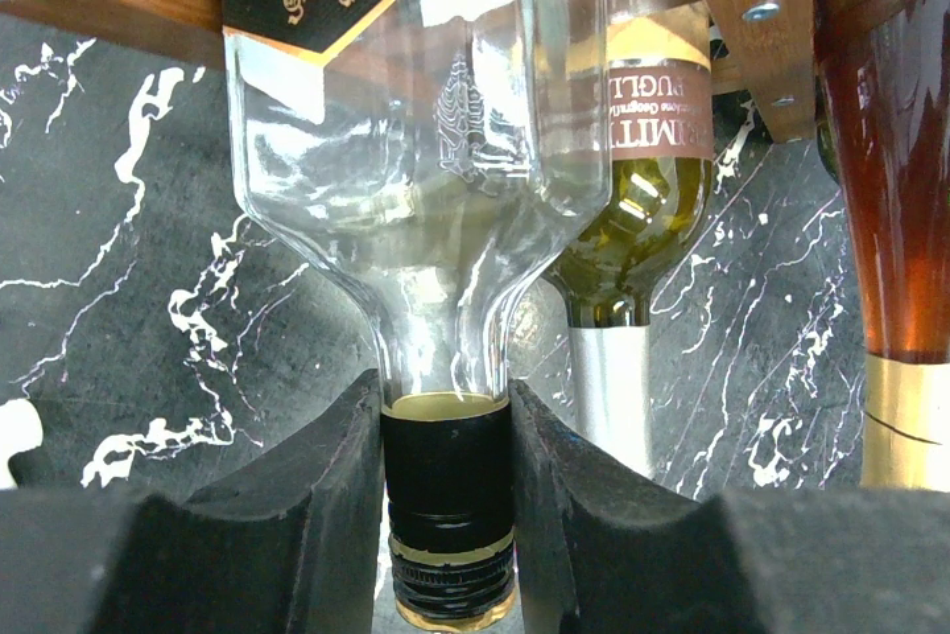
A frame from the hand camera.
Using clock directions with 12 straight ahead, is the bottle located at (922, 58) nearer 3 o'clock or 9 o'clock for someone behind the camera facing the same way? 3 o'clock
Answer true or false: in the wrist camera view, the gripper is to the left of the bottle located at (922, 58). true
